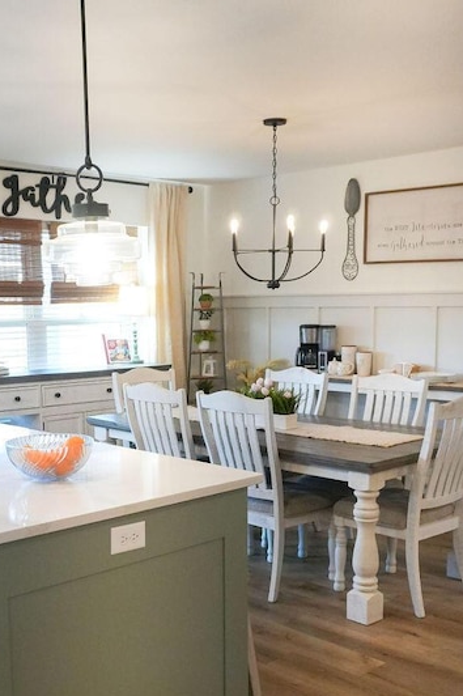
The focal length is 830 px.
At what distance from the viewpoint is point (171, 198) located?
277 inches

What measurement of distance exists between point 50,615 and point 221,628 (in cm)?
64

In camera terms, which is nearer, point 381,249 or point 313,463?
point 313,463

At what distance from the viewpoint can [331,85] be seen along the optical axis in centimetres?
387

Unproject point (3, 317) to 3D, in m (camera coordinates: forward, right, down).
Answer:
(6.17, -1.72, -0.23)

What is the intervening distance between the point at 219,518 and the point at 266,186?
15.7 ft

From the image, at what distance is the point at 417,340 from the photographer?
5.85 m

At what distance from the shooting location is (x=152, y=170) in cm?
639

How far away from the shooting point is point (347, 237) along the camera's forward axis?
20.5 feet

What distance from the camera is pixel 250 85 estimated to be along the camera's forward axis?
12.6 feet

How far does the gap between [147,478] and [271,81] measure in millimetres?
2072

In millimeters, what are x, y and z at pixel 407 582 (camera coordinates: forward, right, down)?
(4194, 901, 1207)

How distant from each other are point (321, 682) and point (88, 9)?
255cm

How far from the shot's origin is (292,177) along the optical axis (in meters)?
6.62

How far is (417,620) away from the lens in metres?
3.68

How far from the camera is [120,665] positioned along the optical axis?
218 cm

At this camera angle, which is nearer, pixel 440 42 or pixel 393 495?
pixel 440 42

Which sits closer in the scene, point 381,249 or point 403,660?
point 403,660

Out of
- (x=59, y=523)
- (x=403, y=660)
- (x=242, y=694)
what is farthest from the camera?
(x=403, y=660)

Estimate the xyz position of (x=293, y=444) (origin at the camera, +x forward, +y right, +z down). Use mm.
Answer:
(3867, 290, 455)

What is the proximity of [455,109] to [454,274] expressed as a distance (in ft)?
4.82

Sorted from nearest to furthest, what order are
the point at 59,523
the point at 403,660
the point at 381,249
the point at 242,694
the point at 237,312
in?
the point at 59,523 → the point at 242,694 → the point at 403,660 → the point at 381,249 → the point at 237,312

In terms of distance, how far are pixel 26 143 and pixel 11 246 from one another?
105 cm
